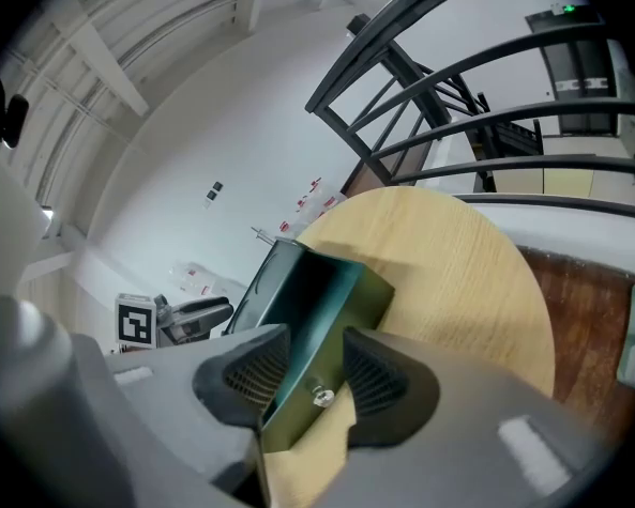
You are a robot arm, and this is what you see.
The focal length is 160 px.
Comparing the spot at pixel 179,150 and the spot at pixel 412,326, the smaller distance from the camera belongs to the spot at pixel 412,326.
Comparing the spot at pixel 247,189 and the spot at pixel 380,203, the smaller distance from the camera belongs to the spot at pixel 380,203.
Comparing the spot at pixel 389,211 and the spot at pixel 328,104, the smaller distance from the camera belongs to the spot at pixel 389,211.
The image puts the spot at pixel 259,206 at a depth of 1707 millimeters.
The distance from the spot at pixel 380,203 to the spot at pixel 389,211 is 33 millimeters.
